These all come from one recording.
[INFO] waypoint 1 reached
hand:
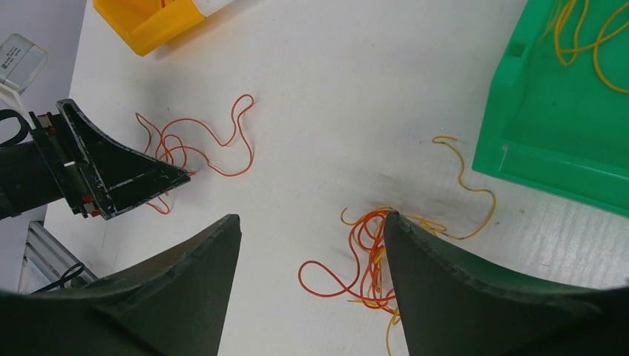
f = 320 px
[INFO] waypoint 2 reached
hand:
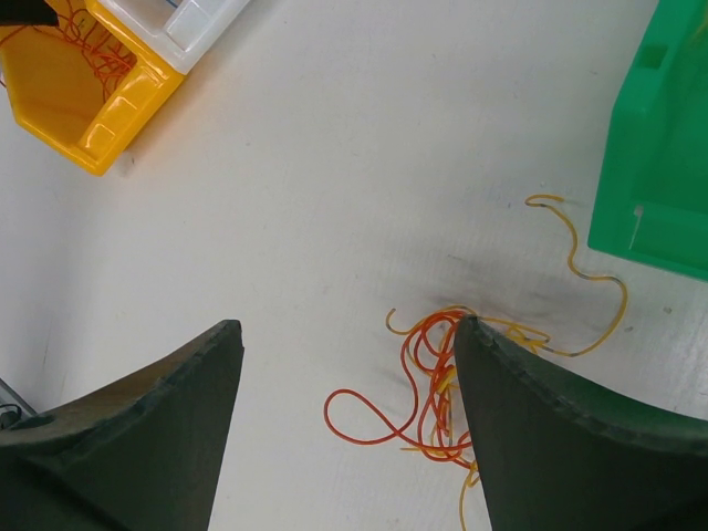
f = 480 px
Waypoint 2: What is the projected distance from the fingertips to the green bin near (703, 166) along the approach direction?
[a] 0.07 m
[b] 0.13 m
[a]
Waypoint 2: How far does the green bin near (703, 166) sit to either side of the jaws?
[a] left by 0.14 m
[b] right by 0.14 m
[b]
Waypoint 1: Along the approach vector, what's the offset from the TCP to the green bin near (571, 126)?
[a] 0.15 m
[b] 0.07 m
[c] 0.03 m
[b]
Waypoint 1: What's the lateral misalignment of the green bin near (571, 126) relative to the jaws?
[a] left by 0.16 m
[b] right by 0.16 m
[b]
